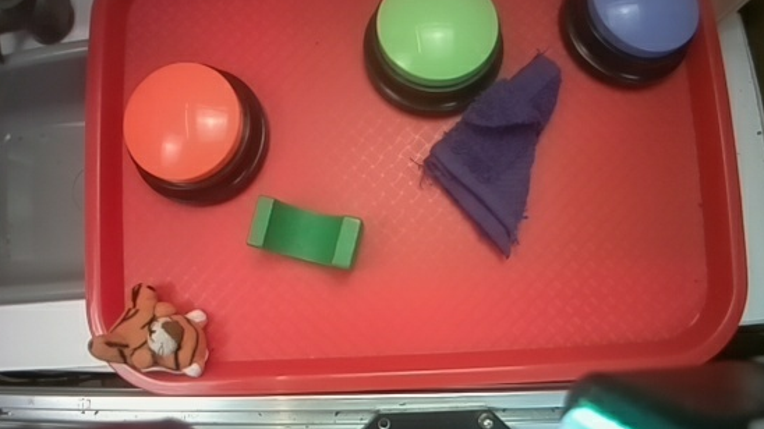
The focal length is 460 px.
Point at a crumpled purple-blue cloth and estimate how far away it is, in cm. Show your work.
Location: (505, 153)
Endpoints: (462, 210), (557, 103)
Size in pixels = √((557 − 462)² + (210 − 103)²) = 143 px
Real size ≈ 9.2 cm
Distance = focal length × real size / size in pixels = 460 × 9.2 / 143 = 29.6 cm
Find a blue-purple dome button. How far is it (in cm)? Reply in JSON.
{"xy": [640, 7], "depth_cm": 26.6}
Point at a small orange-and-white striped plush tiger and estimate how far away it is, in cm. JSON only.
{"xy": [152, 334], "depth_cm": 25.9}
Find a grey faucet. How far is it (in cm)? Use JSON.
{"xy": [17, 2], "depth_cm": 26.7}
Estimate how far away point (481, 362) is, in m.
0.282
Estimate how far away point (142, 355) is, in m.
0.258
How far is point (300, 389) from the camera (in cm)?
28.1
